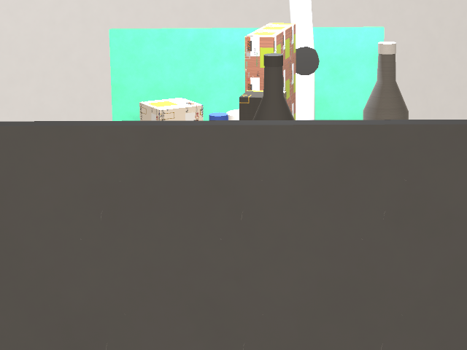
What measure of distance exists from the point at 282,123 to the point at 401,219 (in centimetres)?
13.3

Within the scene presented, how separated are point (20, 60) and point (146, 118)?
3660 millimetres

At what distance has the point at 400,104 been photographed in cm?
196.8

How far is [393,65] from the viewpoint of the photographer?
6.442 feet

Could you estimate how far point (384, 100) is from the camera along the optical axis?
196.1cm

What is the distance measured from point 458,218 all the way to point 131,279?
0.29 metres

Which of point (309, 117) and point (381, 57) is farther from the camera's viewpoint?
point (309, 117)

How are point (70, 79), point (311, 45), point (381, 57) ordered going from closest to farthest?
point (381, 57) < point (311, 45) < point (70, 79)

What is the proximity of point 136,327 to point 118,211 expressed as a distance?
0.356ft

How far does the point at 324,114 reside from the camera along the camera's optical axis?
2798 mm

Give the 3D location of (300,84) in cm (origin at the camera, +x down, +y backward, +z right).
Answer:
(-18.7, -246.8, 13.9)

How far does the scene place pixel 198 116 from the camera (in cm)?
192.0

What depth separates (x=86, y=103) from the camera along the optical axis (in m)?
5.60

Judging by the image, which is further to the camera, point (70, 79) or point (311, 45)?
point (70, 79)

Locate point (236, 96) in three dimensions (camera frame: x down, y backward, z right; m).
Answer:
(-0.185, -2.795, 0.006)

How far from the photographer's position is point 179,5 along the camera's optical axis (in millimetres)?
5613

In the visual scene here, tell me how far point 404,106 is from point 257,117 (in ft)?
0.91

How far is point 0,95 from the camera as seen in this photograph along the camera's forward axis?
5482 mm

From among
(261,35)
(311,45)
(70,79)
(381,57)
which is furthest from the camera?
(70,79)

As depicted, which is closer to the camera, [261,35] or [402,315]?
[402,315]

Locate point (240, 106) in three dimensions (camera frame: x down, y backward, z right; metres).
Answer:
(-0.121, -2.114, 0.012)

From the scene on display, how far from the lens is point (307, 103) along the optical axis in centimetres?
247.6

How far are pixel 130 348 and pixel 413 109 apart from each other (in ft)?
16.83
